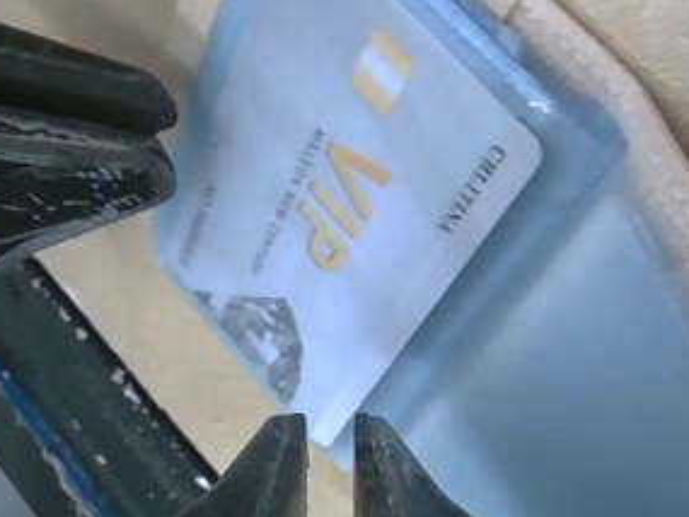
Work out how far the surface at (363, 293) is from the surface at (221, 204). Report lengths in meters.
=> ~0.038 m
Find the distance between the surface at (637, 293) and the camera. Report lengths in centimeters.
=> ~12.8 cm
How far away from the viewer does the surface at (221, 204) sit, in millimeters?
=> ~181 mm
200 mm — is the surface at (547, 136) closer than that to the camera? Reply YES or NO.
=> YES
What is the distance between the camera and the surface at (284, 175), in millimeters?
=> ~164 mm
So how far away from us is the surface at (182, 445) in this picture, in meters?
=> ~0.249 m
